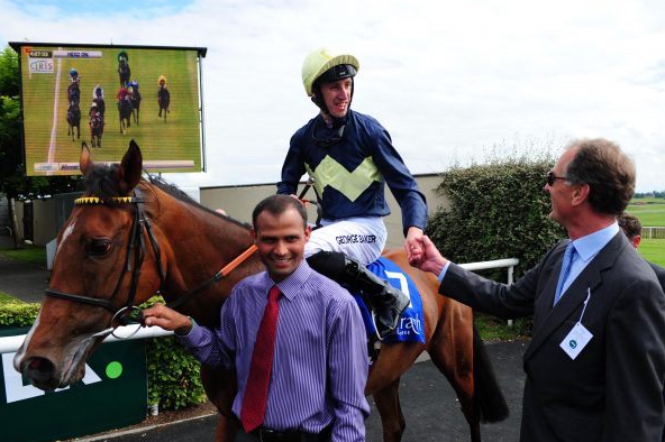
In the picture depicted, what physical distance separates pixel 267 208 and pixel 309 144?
3.62 ft

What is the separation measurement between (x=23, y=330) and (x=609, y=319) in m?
4.16

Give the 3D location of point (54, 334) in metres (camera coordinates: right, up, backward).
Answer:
(-0.92, -0.38, -1.73)

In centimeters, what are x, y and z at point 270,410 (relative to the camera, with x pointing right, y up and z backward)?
(-21, -62, -171)

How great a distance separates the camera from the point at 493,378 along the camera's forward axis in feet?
12.2

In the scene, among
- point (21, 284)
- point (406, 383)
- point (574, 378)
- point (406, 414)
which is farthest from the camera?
point (21, 284)

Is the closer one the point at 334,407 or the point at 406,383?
the point at 334,407

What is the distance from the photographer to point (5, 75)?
1929 centimetres

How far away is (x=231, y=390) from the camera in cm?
222

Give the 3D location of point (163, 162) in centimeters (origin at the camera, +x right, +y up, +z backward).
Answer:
(-484, 169, -1486)

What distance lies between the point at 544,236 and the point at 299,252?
6.45m

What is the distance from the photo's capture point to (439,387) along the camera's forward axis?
218 inches

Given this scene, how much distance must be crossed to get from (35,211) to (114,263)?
3108cm

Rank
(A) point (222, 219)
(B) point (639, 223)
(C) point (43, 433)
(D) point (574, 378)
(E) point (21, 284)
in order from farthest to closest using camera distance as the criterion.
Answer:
1. (E) point (21, 284)
2. (C) point (43, 433)
3. (B) point (639, 223)
4. (A) point (222, 219)
5. (D) point (574, 378)

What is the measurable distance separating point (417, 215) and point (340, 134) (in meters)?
0.58

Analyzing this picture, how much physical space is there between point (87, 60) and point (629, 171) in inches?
598

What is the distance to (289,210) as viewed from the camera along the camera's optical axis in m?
1.76

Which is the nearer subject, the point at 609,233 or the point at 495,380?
the point at 609,233

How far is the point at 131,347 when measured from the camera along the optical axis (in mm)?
4468

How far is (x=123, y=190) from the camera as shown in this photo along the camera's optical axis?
1929 millimetres

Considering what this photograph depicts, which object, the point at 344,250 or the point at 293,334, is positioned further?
the point at 344,250

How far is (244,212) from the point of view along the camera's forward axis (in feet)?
46.5

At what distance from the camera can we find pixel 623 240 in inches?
65.2
